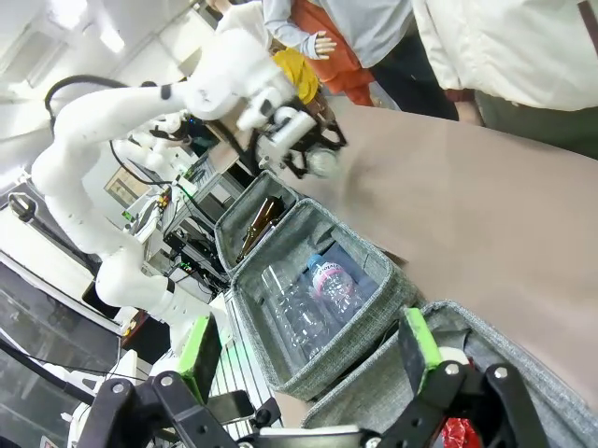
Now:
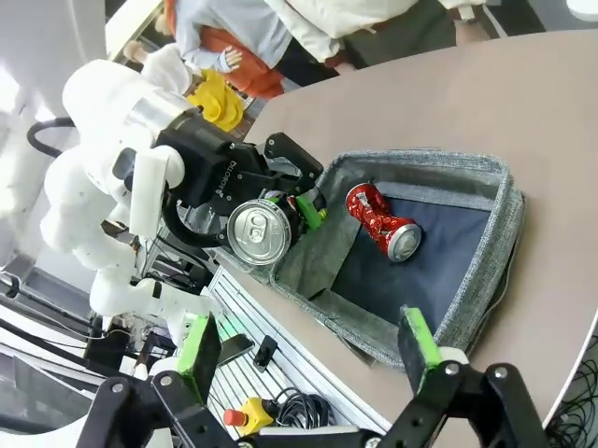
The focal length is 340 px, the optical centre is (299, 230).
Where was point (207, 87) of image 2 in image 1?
[285, 56]
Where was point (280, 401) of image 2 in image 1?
out of view
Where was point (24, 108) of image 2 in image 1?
[89, 27]
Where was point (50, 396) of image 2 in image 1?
[41, 319]
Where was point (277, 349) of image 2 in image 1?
[279, 420]
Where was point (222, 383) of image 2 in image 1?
hidden
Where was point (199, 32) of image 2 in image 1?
[292, 2]
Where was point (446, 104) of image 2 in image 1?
[593, 262]
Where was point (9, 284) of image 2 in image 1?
[25, 207]
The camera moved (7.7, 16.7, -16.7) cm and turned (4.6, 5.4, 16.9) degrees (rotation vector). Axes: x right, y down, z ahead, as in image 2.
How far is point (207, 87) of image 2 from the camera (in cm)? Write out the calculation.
In image 1: (285, 56)
Lens distortion: too large to triangulate
Depth by eye ~ 243.0 cm
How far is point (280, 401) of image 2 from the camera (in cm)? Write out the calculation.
In image 1: out of view, so can't triangulate
Depth by eye ~ 66.0 cm
